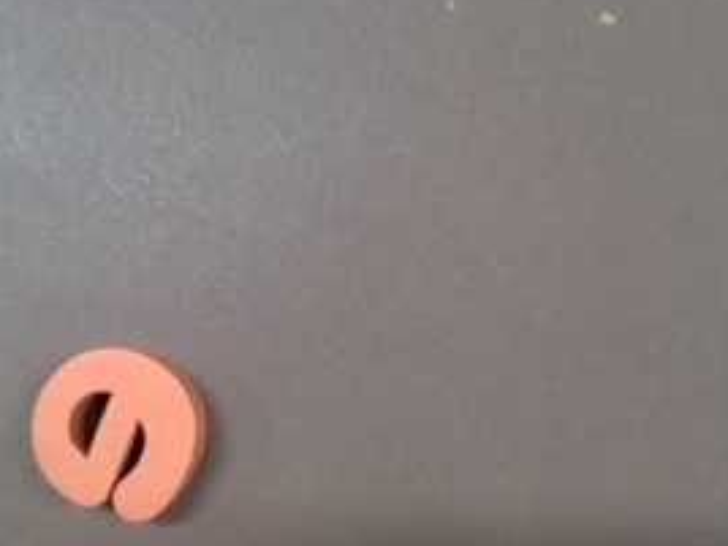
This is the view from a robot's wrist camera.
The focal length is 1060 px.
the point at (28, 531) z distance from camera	0.16 m.
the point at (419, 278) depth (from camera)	0.16 m.
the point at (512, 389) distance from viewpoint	0.16 m.
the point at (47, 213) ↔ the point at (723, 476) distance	0.11 m.
